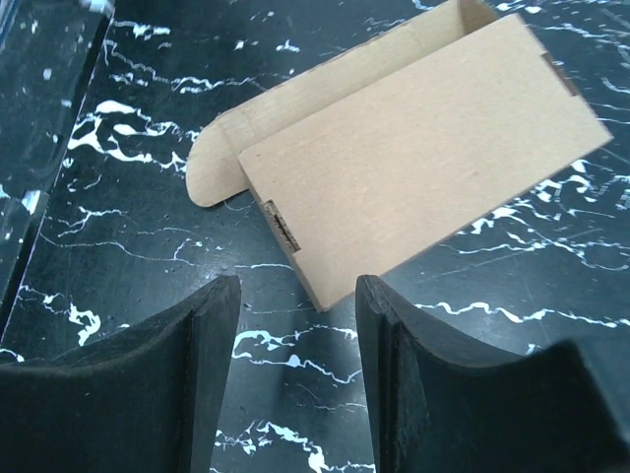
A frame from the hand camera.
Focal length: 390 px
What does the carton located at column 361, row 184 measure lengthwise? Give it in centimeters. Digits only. 18.2
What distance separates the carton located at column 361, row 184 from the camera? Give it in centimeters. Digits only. 19.8
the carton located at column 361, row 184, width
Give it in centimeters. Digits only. 9.2
